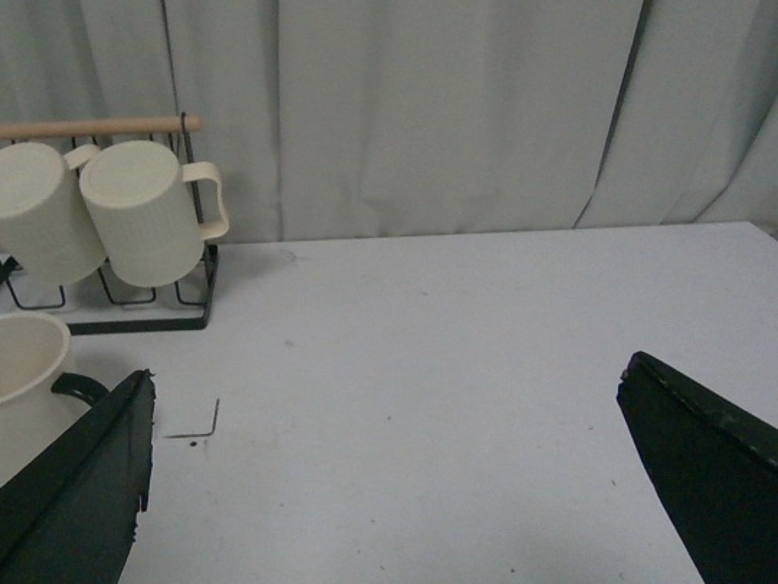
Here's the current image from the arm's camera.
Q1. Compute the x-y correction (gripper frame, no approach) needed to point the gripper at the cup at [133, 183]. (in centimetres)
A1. Go 14.5 centimetres left and 10.3 centimetres down.

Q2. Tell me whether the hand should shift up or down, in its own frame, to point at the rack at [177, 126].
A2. Move the gripper down.

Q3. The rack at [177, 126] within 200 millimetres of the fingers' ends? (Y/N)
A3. N

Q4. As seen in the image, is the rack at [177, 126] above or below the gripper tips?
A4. In the image, the rack at [177, 126] is above the gripper tips.

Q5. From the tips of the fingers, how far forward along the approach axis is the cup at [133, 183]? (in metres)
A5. It's 0.313 metres.

